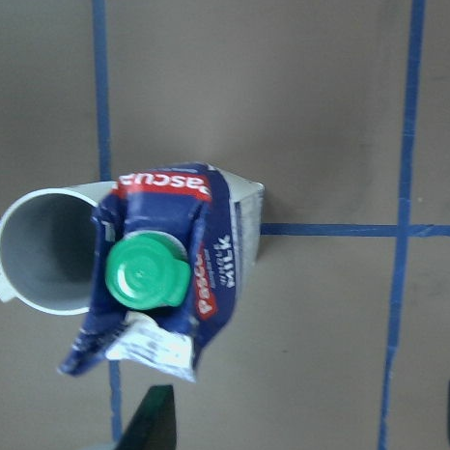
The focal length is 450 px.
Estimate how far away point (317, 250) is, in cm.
37.4
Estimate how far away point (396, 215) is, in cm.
36.5
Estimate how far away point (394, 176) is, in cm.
35.9
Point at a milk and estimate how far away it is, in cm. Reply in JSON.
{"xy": [167, 268], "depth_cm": 17.8}
